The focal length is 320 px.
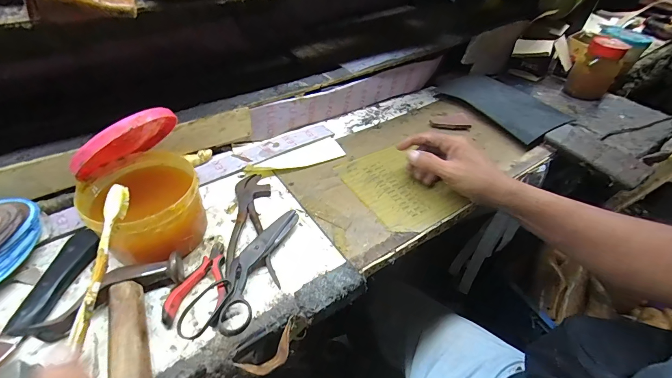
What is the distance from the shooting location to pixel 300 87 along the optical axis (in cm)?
56.0

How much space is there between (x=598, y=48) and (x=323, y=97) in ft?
1.938

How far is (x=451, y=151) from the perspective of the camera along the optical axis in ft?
1.479

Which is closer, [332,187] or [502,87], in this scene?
[332,187]

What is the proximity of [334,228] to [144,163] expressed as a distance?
25.1 cm

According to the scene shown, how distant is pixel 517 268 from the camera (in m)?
0.892

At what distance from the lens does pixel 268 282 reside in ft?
1.220

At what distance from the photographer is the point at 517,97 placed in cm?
70.7

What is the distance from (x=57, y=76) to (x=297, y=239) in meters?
0.514

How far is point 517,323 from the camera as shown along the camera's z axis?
901 mm

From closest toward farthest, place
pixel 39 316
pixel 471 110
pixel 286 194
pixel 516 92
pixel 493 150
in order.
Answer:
pixel 39 316 → pixel 286 194 → pixel 493 150 → pixel 471 110 → pixel 516 92

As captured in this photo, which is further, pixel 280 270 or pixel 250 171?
pixel 250 171

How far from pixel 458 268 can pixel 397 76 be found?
509mm

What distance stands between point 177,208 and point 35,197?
229 millimetres

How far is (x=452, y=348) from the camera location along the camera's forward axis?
53.8cm

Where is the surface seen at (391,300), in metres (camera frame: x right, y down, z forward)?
(0.111, 0.224, 0.646)

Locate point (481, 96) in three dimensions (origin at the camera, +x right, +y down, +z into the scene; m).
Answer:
(0.320, -0.203, 0.704)

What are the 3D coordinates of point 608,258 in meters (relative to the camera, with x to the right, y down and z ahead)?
(0.325, 0.083, 0.383)

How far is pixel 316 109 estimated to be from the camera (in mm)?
596

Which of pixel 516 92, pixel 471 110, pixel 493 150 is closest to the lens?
pixel 493 150

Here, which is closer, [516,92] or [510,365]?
[510,365]

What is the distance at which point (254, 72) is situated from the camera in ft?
2.106

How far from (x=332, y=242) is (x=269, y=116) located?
25.6cm
